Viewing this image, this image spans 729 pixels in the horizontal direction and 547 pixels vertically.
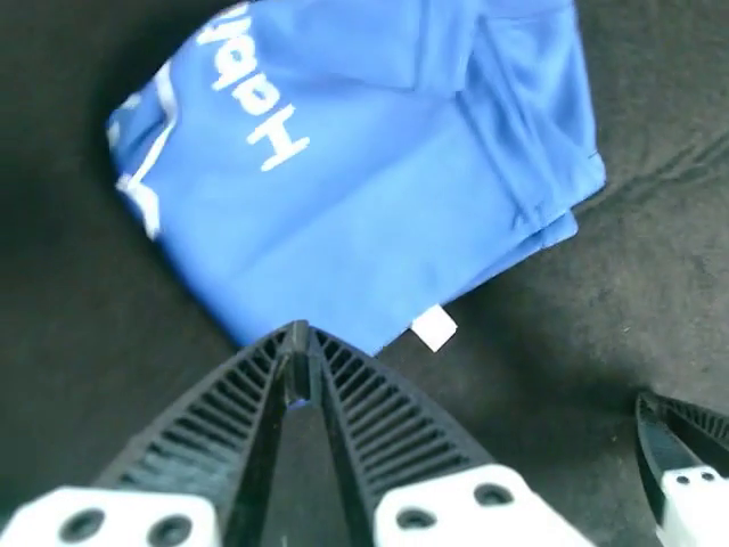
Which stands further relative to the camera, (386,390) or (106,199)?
(106,199)

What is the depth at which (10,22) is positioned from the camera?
232 millimetres

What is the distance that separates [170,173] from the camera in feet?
0.632

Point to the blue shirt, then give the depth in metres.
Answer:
(365, 160), 0.207 metres

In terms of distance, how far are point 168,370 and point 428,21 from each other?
18.4cm

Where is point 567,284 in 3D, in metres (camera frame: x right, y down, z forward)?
(0.088, 0.004, 0.223)

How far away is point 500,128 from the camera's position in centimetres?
21.5

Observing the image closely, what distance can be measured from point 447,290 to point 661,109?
4.70 inches

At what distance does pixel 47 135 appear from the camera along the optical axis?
0.761 feet

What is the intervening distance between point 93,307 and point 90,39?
12.0cm

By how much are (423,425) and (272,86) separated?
0.492 ft

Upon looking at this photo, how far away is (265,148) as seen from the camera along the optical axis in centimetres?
19.7

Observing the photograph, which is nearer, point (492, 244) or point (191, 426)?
point (191, 426)

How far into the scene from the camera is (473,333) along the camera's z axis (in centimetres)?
22.5

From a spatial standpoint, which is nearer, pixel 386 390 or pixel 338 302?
pixel 386 390

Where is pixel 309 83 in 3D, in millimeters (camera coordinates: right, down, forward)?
(-21, -74, 201)

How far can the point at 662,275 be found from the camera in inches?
8.70

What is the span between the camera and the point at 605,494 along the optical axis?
8.85 inches
